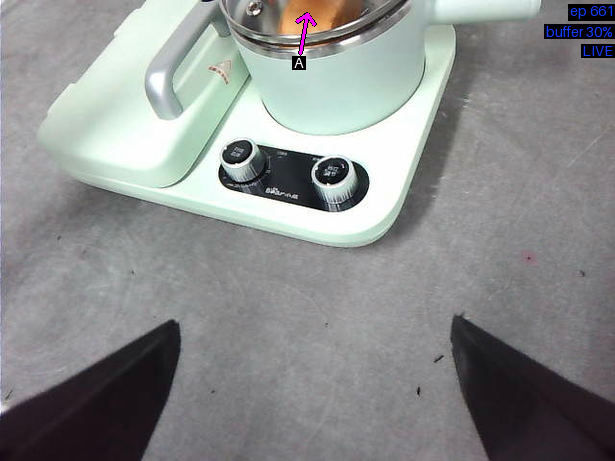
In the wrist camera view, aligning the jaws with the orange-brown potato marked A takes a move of 0.6 cm left and 10.4 cm up.
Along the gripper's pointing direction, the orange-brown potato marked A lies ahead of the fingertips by 25.9 cm.
